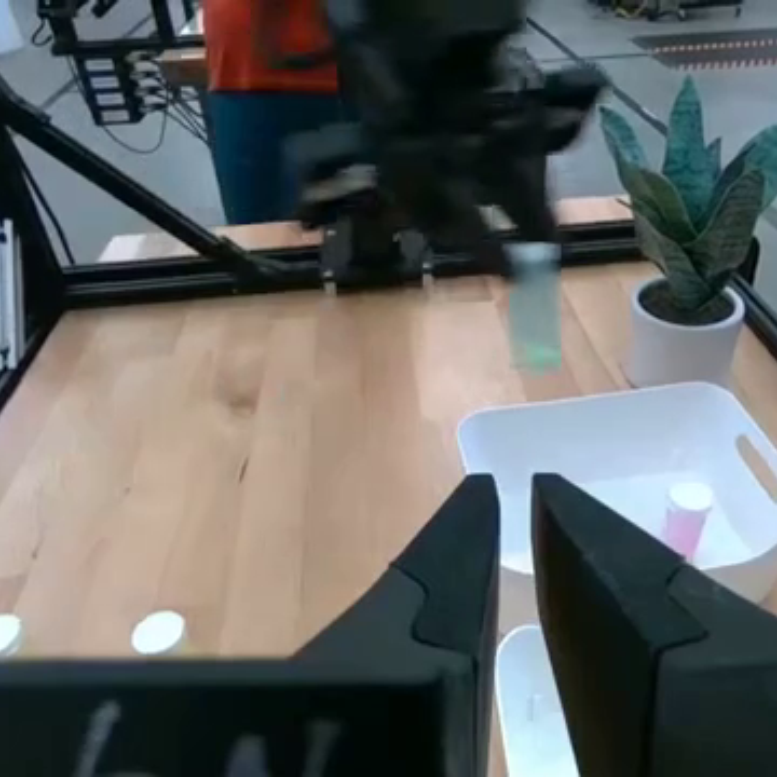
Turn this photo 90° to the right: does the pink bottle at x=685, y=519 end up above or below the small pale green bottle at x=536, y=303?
Below
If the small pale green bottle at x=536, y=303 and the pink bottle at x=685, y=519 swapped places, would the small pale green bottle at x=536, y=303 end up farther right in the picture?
Yes
